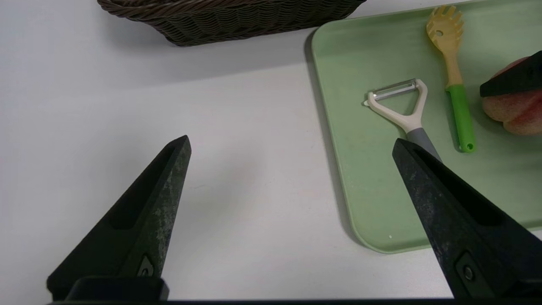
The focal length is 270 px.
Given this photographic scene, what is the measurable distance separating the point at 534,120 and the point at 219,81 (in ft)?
1.046

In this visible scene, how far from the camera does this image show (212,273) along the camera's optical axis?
268 millimetres

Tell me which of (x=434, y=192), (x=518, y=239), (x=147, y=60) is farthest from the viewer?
(x=147, y=60)

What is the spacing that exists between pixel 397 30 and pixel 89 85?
0.385 meters

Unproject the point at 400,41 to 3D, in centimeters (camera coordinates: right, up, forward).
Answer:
(15.8, 13.7, 32.9)

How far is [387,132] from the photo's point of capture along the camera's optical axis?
29.8 centimetres

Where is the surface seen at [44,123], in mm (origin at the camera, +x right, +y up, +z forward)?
(-268, 37, 320)

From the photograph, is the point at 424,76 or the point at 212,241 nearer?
the point at 212,241

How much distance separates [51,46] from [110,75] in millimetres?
97

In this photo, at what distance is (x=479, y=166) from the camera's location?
11.19 inches

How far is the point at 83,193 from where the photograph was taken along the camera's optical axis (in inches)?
11.59

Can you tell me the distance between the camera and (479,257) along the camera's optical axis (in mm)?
72

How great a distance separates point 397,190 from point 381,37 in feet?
0.614

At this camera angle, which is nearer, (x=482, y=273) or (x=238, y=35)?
(x=482, y=273)

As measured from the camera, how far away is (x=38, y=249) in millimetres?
280

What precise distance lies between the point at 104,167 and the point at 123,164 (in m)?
0.021

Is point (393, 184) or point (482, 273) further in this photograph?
point (393, 184)

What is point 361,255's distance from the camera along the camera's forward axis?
0.876 ft

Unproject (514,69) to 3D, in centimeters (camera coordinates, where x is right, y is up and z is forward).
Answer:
(20.8, 7.2, 23.0)

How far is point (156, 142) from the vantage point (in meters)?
0.307

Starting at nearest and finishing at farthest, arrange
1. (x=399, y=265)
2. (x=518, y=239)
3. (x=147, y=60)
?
(x=518, y=239) < (x=399, y=265) < (x=147, y=60)

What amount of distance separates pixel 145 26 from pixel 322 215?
32.3cm

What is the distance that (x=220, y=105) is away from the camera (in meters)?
0.317
